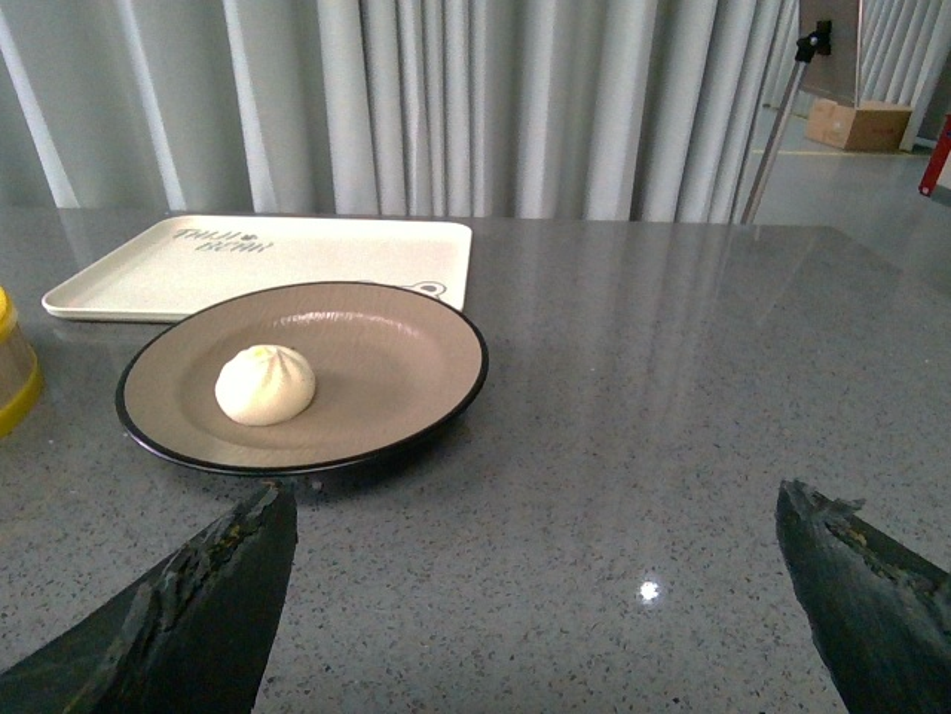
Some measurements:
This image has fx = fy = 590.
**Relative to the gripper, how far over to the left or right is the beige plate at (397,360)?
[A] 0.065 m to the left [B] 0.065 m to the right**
A

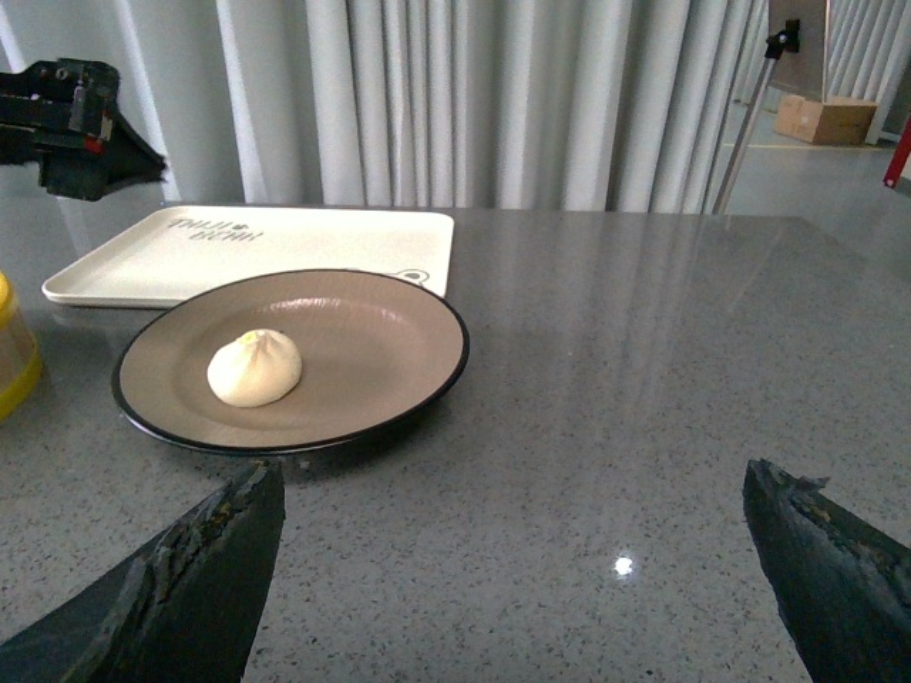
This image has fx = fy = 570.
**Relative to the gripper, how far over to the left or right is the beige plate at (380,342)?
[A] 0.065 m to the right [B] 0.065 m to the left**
B

